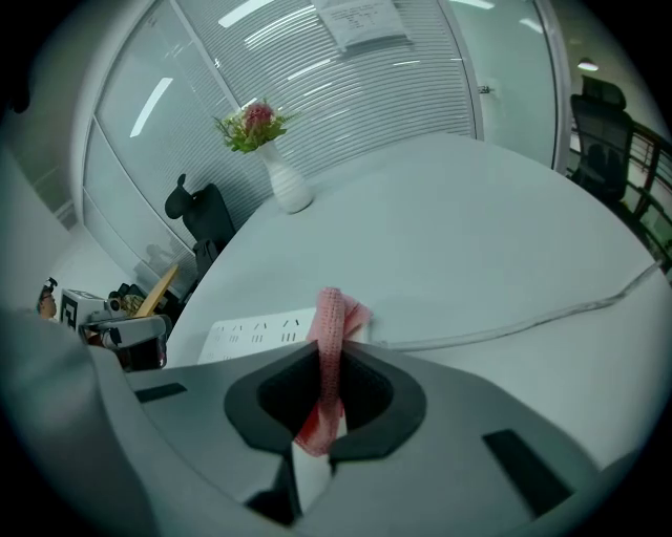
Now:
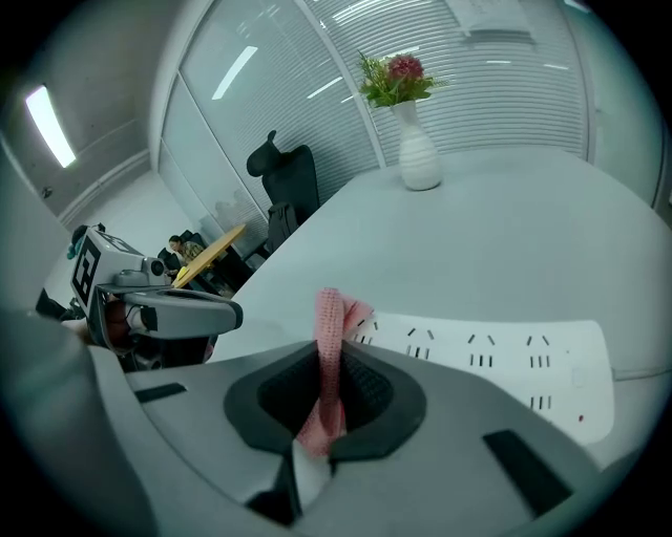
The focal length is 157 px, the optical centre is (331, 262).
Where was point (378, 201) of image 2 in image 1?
[266, 229]
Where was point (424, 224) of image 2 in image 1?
[284, 246]
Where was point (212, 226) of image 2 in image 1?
[147, 272]
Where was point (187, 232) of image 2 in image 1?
[123, 285]
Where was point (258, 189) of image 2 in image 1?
[181, 228]
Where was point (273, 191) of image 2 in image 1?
[195, 228]
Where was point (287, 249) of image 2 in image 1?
[203, 286]
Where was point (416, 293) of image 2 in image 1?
[261, 302]
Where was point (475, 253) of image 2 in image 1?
[304, 262]
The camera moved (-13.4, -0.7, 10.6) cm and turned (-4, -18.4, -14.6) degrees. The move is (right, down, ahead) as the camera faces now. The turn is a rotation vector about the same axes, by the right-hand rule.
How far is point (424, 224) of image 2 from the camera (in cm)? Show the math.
Match in image 1: (284, 246)
Lens distortion: too large to triangulate
Depth ≈ 24.0 cm
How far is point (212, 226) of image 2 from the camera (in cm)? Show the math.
Match in image 1: (147, 272)
Lens distortion: too large to triangulate
Depth ≈ 210.9 cm
